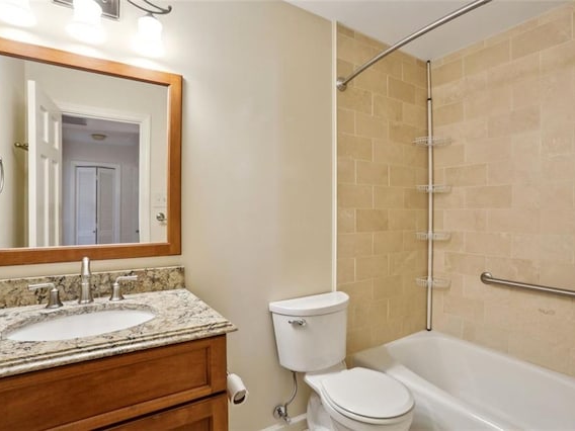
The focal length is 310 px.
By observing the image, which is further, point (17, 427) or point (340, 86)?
point (340, 86)

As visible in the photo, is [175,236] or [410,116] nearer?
[175,236]

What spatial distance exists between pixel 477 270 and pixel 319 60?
1.71m

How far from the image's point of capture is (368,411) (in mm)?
1249

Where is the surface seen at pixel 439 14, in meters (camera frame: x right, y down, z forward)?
(0.90, -1.18, 1.80)

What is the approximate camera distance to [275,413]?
1.67 meters

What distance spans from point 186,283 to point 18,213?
26.5 inches

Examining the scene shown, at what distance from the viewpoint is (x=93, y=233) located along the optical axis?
4.22ft

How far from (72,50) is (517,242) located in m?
2.47

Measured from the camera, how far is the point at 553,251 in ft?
5.64

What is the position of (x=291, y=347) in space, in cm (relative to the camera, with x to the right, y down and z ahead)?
(2, 67, 158)

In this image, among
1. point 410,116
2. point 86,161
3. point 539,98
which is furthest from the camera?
point 410,116

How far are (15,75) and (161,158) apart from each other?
21.9 inches

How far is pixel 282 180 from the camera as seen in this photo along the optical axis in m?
1.70

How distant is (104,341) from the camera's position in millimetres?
836

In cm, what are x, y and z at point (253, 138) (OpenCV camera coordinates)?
(-17, -40, 161)

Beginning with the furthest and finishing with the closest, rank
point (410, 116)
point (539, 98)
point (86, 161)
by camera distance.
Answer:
point (410, 116)
point (539, 98)
point (86, 161)

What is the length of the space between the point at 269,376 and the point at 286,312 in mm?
393

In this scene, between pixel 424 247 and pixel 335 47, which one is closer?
pixel 335 47

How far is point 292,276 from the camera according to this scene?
5.71ft

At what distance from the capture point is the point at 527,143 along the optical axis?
181 cm

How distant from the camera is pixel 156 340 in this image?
0.88m

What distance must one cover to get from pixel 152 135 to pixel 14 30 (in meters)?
0.55
